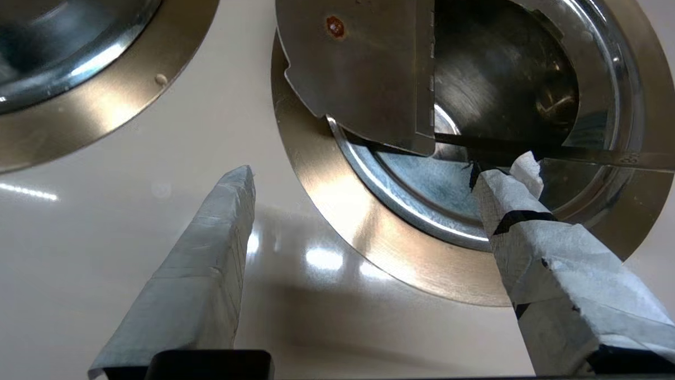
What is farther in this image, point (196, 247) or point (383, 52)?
point (383, 52)

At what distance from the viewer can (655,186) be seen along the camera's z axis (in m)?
0.234

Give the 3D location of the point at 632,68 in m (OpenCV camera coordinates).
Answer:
(0.214, -0.088, 0.257)

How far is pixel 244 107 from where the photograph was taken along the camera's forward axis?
220 millimetres

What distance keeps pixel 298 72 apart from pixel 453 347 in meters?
0.180

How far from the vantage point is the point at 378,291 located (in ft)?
0.689

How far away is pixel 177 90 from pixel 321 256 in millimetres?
132

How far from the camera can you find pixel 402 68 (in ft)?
0.750

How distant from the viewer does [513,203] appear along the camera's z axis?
0.322 ft

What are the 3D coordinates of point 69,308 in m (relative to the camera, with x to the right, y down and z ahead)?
(-0.141, 0.062, 0.187)

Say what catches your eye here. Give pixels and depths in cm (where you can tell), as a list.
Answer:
- flat ladle handle [603,158]
- countertop well [336,212]: 21.6 cm

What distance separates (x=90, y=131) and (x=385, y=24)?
7.42 inches

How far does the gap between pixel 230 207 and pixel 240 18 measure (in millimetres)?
175

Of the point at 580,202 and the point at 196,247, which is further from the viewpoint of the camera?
the point at 580,202

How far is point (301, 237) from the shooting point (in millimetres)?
210

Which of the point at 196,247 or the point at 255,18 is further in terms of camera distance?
the point at 255,18

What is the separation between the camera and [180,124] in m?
0.212

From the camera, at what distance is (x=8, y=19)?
20.1 centimetres
